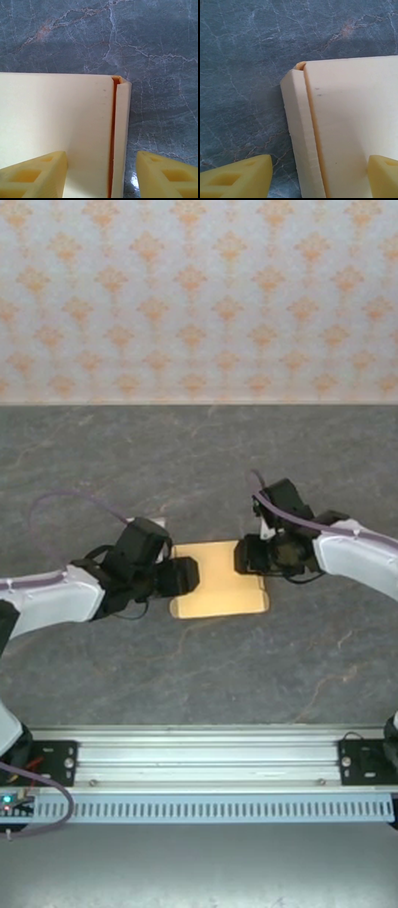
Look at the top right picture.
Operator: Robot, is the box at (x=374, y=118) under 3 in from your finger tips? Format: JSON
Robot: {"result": true}
